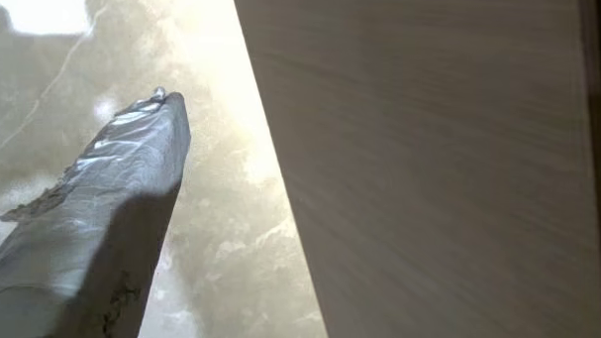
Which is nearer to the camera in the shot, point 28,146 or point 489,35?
point 489,35

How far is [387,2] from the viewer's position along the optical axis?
0.19m

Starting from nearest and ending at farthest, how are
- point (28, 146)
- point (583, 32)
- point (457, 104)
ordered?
1. point (583, 32)
2. point (457, 104)
3. point (28, 146)

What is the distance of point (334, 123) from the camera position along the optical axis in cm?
26.8

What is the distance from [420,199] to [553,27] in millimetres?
97

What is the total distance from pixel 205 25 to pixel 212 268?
0.23 metres

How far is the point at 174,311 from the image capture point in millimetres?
635

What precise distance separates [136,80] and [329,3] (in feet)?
1.23

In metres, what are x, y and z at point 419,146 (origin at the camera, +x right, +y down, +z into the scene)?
(0.040, -0.008, 0.208)

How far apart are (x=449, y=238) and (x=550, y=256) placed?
1.97 inches

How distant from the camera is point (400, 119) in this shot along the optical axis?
0.697 ft

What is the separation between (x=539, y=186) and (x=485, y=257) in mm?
43

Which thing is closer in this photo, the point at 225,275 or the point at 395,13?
the point at 395,13

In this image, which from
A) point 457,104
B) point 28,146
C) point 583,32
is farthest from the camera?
point 28,146

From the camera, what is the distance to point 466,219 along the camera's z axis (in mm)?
199

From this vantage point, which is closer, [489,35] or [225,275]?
[489,35]

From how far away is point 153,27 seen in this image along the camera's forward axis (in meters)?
0.57

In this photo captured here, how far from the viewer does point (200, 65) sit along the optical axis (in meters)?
0.59

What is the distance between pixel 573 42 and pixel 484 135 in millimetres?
44

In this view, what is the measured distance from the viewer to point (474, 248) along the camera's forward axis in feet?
0.66

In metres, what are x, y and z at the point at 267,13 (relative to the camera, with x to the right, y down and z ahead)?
(-0.014, -0.071, 0.292)

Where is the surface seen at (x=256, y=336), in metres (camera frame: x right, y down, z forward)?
(-0.043, 0.174, 0.677)

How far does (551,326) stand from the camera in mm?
177
